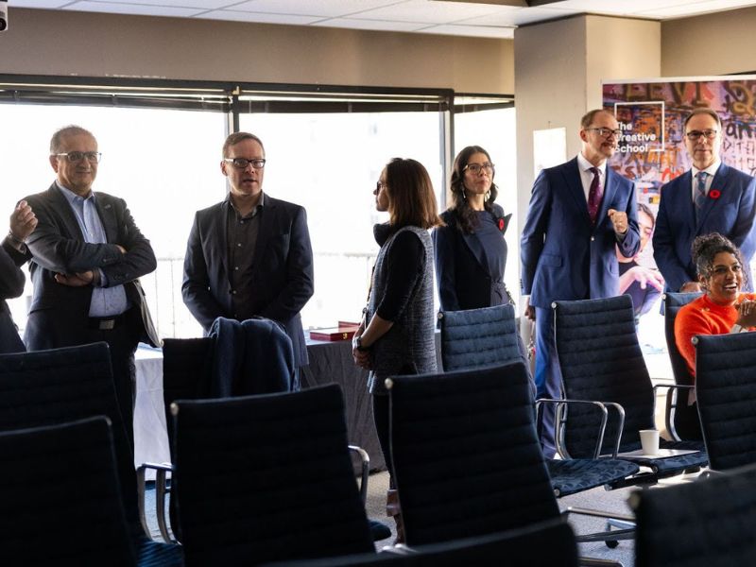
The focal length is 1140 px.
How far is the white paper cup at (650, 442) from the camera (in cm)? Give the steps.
Edge pixels: (649, 429), (649, 455)
Physical size ≈ 10.1 cm
Apparent size = 455 - 429 = 26 px
Depth = focal length * physical size / apparent size = 1140 * 10.1 / 26 = 442.8 cm
